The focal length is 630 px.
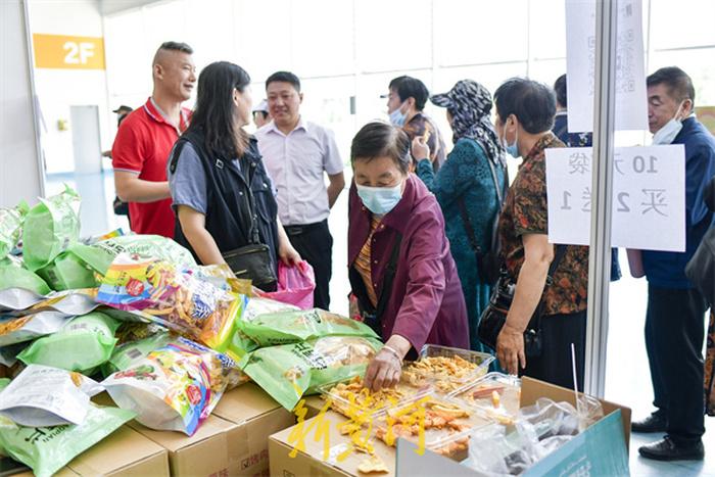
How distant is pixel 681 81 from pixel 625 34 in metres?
1.17

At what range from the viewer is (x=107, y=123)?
14.6 meters

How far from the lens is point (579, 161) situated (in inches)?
62.2

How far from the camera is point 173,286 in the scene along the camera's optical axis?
4.30ft

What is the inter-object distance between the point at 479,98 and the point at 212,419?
1.91 m

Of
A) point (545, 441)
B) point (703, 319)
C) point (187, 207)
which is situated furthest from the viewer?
point (703, 319)

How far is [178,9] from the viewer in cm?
1155

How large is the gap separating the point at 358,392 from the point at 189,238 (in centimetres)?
97

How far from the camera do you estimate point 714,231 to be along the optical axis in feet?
5.94

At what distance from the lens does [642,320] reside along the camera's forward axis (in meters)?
4.20

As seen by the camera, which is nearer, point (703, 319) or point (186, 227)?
point (186, 227)

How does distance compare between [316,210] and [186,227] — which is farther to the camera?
[316,210]

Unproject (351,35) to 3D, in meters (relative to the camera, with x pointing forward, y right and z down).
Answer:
(8.99, -0.08, -2.90)

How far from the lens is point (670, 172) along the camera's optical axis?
1.43 m

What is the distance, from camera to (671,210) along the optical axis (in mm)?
1444

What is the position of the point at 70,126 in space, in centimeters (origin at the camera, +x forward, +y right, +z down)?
(1495, -679, -266)

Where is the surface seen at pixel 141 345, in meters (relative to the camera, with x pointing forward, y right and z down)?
(1.35, -0.46, 0.23)

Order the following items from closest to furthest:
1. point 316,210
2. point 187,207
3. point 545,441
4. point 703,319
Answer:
point 545,441
point 187,207
point 703,319
point 316,210

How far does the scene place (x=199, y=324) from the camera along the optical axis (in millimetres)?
1339

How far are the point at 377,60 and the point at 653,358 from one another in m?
6.97

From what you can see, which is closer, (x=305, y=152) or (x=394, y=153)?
(x=394, y=153)

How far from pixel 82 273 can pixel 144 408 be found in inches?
19.7

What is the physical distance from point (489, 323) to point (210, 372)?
1.19 meters
